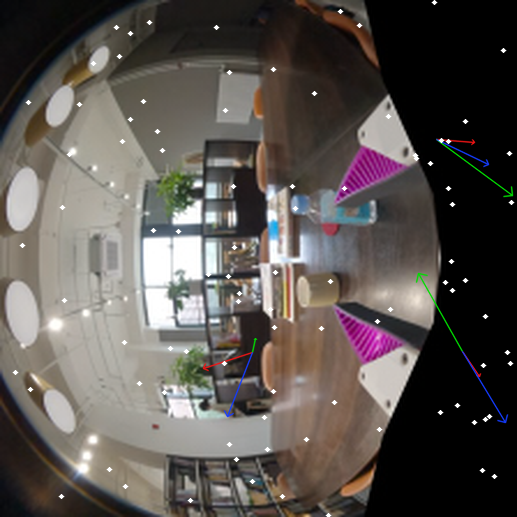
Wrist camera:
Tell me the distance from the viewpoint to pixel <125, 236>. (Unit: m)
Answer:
Around 5.44 m.
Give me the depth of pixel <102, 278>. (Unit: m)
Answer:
Around 2.87 m.
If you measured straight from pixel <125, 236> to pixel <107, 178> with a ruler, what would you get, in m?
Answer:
Around 2.10 m.
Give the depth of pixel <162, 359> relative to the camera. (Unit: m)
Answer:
Around 5.26 m.
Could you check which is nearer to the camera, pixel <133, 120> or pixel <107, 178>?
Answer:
Pixel <133, 120>.
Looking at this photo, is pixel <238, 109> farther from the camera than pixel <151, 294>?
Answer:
No.
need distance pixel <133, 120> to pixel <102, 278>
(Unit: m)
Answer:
Around 3.51 m.
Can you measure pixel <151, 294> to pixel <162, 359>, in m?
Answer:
Around 2.22 m.
